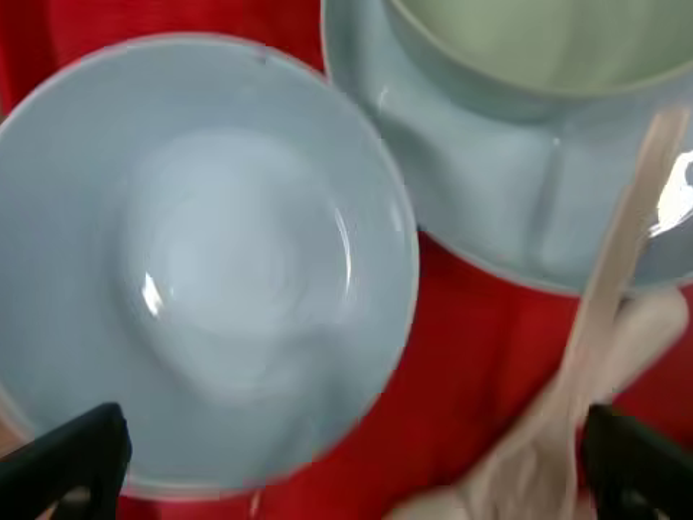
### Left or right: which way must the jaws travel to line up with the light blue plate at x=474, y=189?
Right, as far as I can tell.

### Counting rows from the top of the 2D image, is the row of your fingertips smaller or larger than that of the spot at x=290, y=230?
The row number is larger for the fingertips.

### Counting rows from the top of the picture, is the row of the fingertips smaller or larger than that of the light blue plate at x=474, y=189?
The row number is larger for the fingertips.

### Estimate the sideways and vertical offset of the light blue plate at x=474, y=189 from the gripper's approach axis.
You'd move 0.042 m right and 0.021 m up.

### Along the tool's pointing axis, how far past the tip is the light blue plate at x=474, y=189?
The light blue plate at x=474, y=189: 0.091 m.

